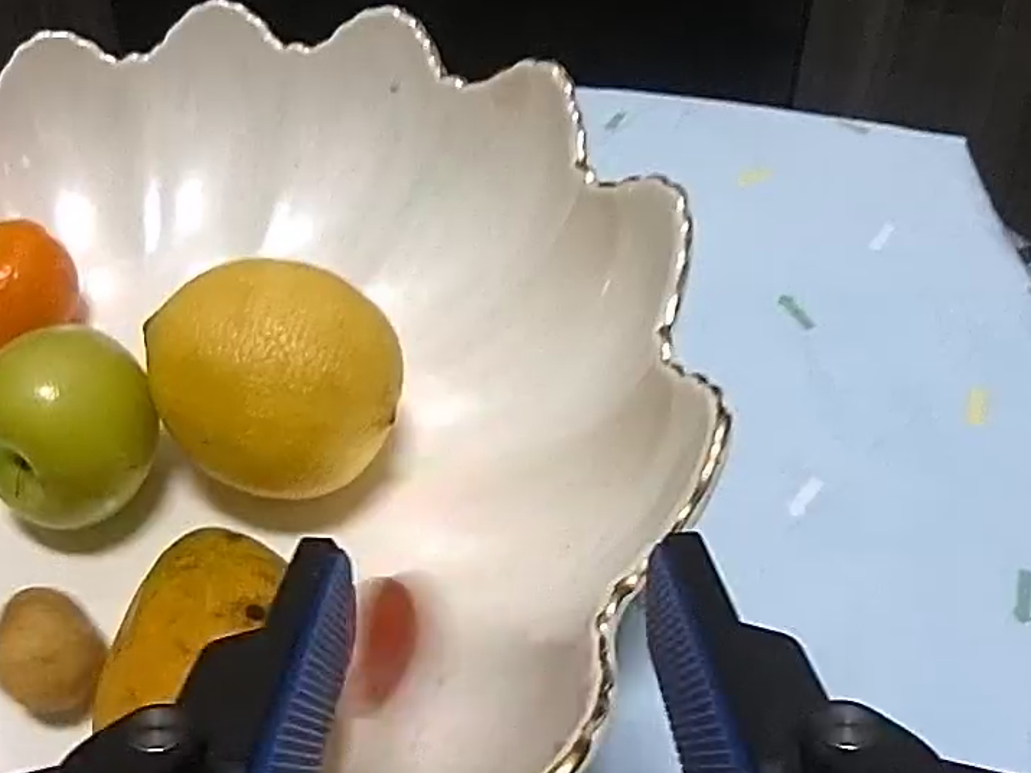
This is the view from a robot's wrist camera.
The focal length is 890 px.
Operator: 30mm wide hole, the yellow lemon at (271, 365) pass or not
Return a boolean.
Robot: False
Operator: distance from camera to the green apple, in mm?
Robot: 180
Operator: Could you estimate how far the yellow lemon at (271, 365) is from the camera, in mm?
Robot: 181
